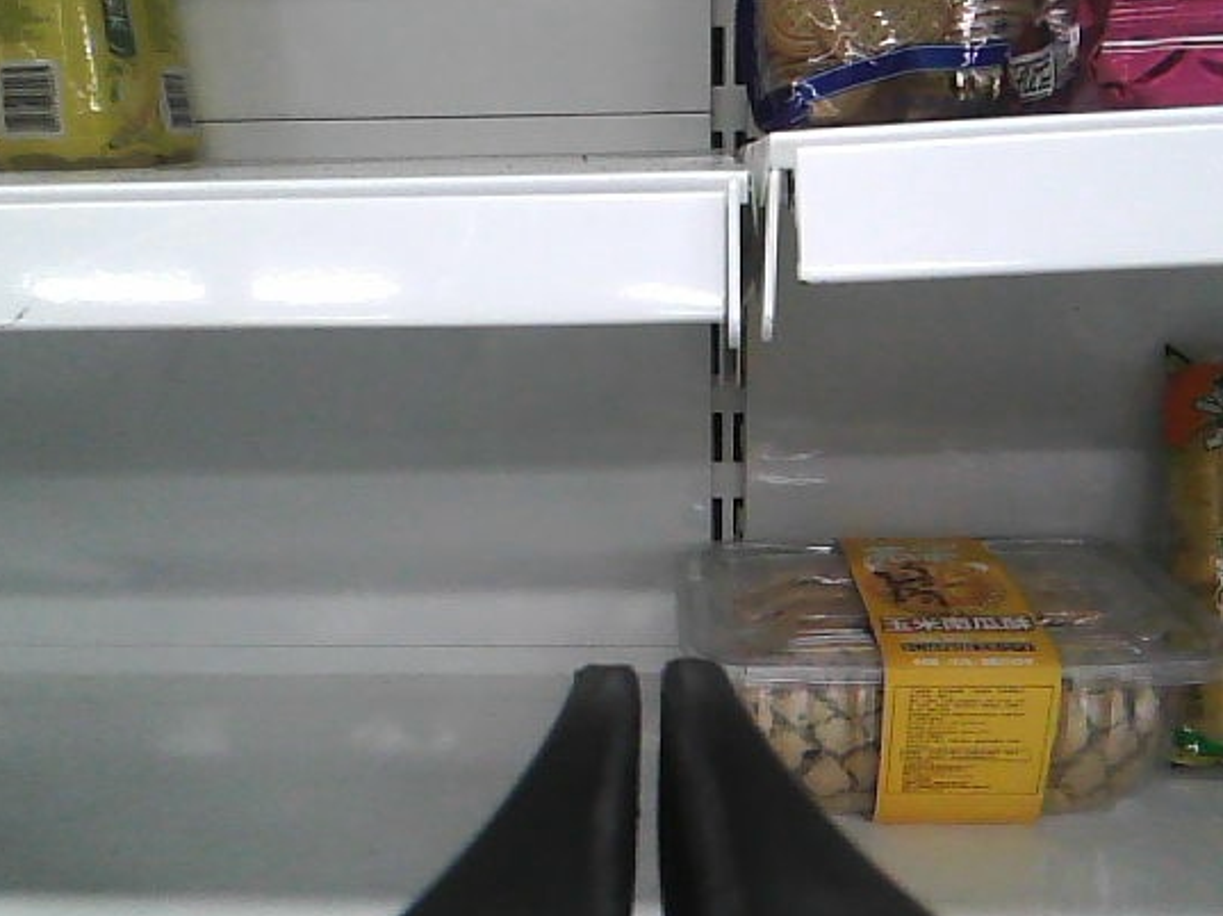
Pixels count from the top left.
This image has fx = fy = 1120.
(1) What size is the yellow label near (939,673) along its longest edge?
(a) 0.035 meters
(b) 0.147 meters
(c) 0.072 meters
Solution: b
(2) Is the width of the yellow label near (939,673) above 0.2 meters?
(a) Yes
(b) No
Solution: b
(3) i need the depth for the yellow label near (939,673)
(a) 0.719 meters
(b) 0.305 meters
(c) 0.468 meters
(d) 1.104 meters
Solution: c
